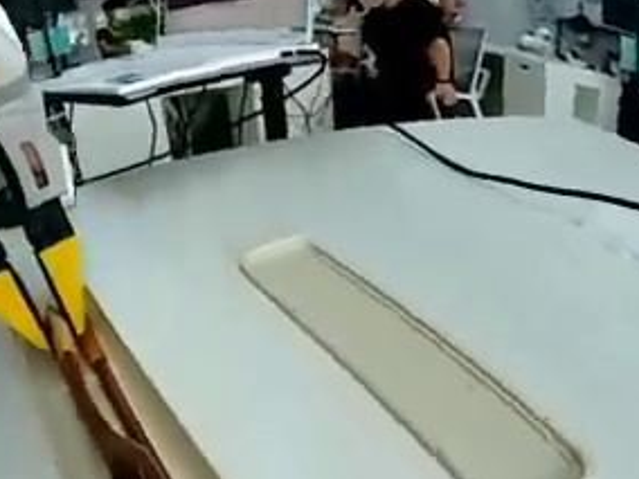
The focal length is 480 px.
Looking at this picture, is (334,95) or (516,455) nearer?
(516,455)

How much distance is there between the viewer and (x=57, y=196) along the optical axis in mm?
202

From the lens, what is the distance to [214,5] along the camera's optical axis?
611mm

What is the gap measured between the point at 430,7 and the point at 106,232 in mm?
2057

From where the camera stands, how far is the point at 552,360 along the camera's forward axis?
23.4cm

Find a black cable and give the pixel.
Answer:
(590, 196)

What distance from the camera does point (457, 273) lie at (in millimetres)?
310

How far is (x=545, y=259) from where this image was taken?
334 mm

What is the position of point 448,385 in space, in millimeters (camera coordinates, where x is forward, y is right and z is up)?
(216, 65, -66)

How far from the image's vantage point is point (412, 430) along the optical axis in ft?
0.630

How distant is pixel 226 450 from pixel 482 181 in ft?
1.293

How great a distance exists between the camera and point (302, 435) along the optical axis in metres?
0.188

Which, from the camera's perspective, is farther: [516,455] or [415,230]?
[415,230]

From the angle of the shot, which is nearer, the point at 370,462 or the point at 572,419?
the point at 370,462

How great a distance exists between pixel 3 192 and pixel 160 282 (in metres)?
0.123

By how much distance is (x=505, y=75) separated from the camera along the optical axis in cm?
296.1

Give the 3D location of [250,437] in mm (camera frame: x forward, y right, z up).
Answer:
(185, -27, -82)

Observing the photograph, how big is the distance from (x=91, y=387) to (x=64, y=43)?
3621mm
